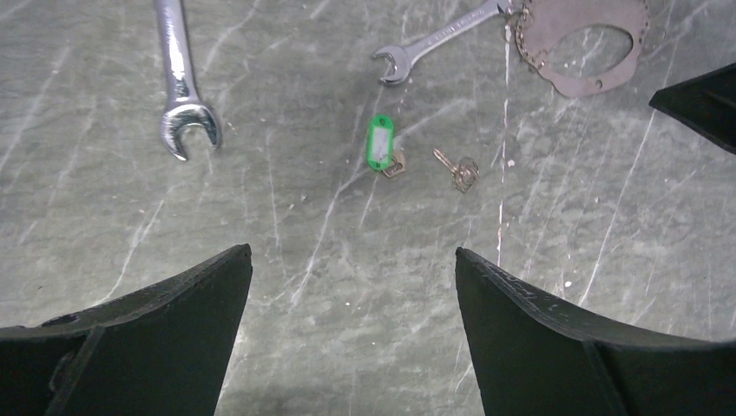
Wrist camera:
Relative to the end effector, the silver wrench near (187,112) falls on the left.
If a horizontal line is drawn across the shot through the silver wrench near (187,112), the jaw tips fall below it.
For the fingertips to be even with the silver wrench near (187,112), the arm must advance 16.2 cm.
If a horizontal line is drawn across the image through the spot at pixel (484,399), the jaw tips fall above it.
